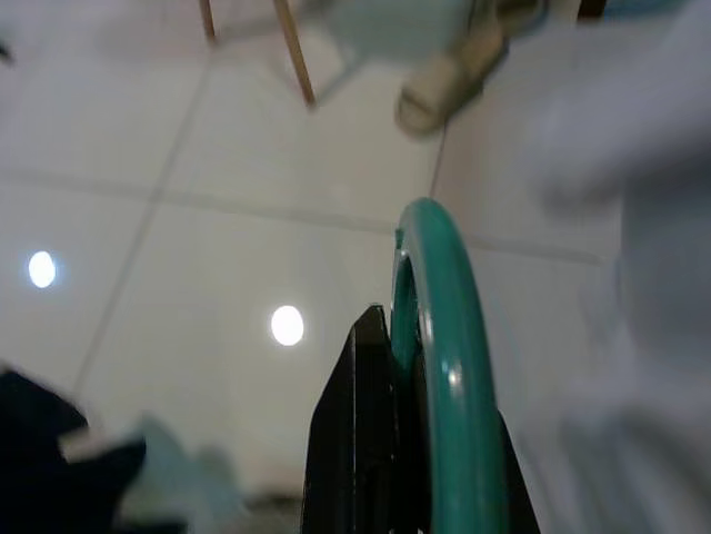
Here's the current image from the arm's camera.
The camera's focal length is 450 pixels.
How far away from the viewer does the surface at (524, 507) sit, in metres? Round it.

The camera is 0.07 metres from the surface at (524, 507).

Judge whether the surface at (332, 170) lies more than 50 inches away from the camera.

no

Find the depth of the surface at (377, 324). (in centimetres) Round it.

It's roughly 9 centimetres from the lens.

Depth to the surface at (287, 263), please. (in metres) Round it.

Its depth is about 0.85 metres.

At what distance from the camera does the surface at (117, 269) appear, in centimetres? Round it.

The surface at (117, 269) sits about 95 centimetres away.

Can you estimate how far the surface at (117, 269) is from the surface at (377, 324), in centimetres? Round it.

Close to 100 centimetres.

